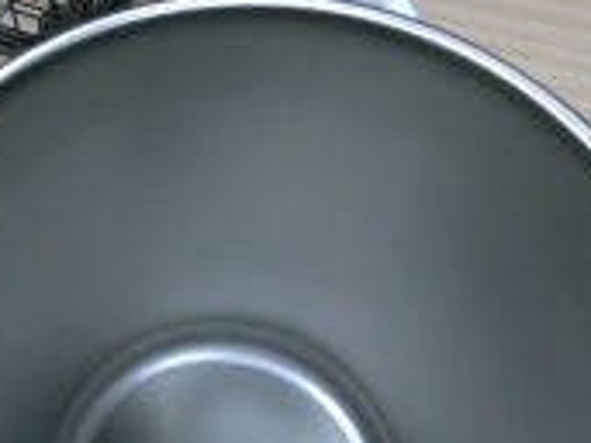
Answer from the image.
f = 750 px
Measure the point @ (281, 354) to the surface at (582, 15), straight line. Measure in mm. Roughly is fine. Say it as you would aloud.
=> one hundred eighty-one millimetres
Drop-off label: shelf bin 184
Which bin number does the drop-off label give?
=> Bin 184
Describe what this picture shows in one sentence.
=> A close view of a large round, dark grey object with a shiny silver rim and a smaller shiny ring near the bottom, with a light wood-like surface at the upper right.
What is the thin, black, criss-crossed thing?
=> A black wire mesh or rack
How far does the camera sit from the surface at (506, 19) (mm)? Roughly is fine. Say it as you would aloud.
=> two hundred thirty-nine millimetres
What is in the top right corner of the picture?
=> It is a light brown surface that looks like wood.
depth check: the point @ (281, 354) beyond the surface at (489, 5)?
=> no
